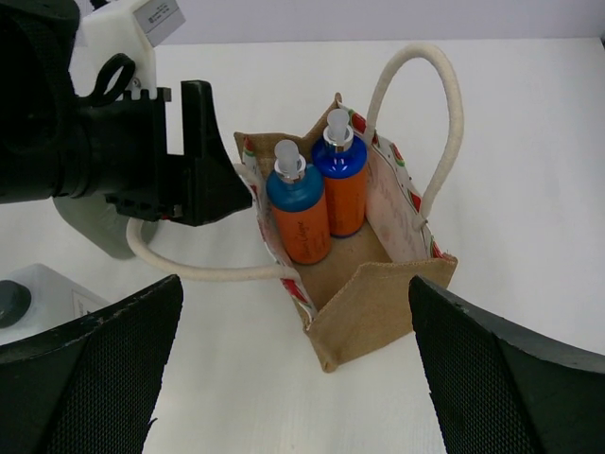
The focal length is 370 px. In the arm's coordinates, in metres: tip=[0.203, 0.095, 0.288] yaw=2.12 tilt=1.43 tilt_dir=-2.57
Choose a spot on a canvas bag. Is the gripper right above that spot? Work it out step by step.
Canvas bag: at (350, 297)
Spot straight below the gripper: (329, 390)
Gap right in the picture ~ 0.025 m
Gap up in the picture ~ 0.052 m
Picture right, in the arm's axes = (cos(yaw), sin(yaw)) = (cos(2.12), sin(2.12)) = (-0.522, 0.853)
Picture up, in the arm's axes = (-sin(yaw), cos(yaw)) = (-0.853, -0.522)
Move = gap right * picture right + gap up * picture up = 0.025 * (-0.522, 0.853) + 0.052 * (-0.853, -0.522) = (-0.057, -0.006) m
Target = tip + move = (0.203, 0.095) + (-0.057, -0.006) = (0.146, 0.089) m
Distance to move = sqrt((-0.057)**2 + (-0.006)**2) = 0.057 m
Lined up (within 0.02 m)? 0.057 >= 0.02, so no
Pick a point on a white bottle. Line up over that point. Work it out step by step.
White bottle: at (41, 300)
Spot straight below the gripper: (329, 390)
Gap right in the picture ~ -0.223 m
Gap up in the picture ~ 0.046 m
Picture right, in the arm's axes = (cos(yaw), sin(yaw)) = (cos(2.12), sin(2.12)) = (-0.522, 0.853)
Picture up, in the arm's axes = (-sin(yaw), cos(yaw)) = (-0.853, -0.522)
Move = gap right * picture right + gap up * picture up = -0.223 * (-0.522, 0.853) + 0.046 * (-0.853, -0.522) = (0.077, -0.214) m
Target = tip + move = (0.203, 0.095) + (0.077, -0.214) = (0.280, -0.119) m
Distance to move = sqrt(0.077**2 + (-0.214)**2) = 0.227 m
Lined up before the move (within 0.02 m)? 0.227 >= 0.02, so no
